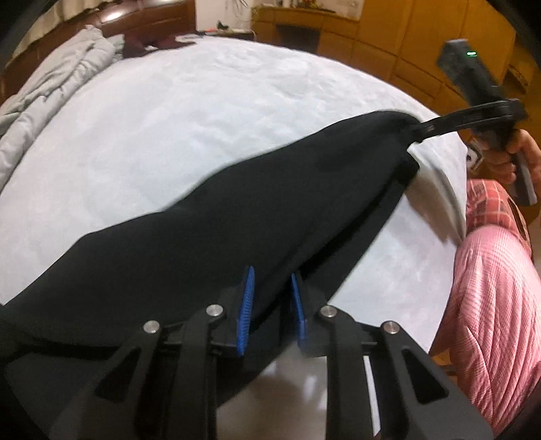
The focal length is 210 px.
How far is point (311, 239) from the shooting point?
0.147 meters

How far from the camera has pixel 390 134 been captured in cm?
19.9

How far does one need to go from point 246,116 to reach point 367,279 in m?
0.225

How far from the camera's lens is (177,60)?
0.466 metres

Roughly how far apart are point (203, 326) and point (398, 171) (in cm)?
25.1

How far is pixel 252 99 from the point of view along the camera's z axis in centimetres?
26.6

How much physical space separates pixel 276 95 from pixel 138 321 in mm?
329

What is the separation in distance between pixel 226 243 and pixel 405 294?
0.153m

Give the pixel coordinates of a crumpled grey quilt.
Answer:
(51,102)

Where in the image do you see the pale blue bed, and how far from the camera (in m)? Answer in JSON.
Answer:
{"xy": [209, 111], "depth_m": 0.241}

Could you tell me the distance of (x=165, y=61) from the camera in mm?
477

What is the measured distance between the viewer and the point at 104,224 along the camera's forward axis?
135 millimetres

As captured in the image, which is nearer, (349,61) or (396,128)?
(396,128)

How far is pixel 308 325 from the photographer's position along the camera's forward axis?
0.243 feet

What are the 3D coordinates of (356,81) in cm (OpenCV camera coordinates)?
(21.4, -36.3, 41.2)

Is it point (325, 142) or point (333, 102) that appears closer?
point (325, 142)

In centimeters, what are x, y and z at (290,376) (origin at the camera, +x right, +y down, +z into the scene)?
(1.2, 10.2, 11.2)

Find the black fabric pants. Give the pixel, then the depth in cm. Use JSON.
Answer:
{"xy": [257, 210], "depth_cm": 15.4}

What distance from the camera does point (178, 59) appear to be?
48.5 cm

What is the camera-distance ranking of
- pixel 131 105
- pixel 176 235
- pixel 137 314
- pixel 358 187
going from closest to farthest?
pixel 137 314 → pixel 176 235 → pixel 358 187 → pixel 131 105
